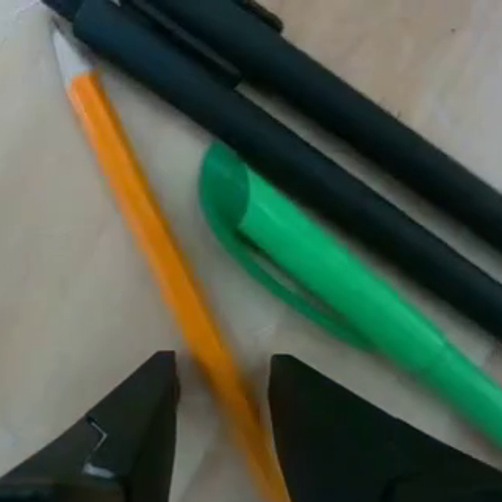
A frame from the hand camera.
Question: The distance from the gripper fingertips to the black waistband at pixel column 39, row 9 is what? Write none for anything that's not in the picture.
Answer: none

Question: Distance between end-effector fingertips and the orange pencil at pixel column 143, row 219? Write none for anything that's not in the picture.
Answer: ~4 cm.

Question: is the green pen at pixel column 362, row 305 on the gripper's right side
Write none for anything that's not in the picture.
Answer: Yep.

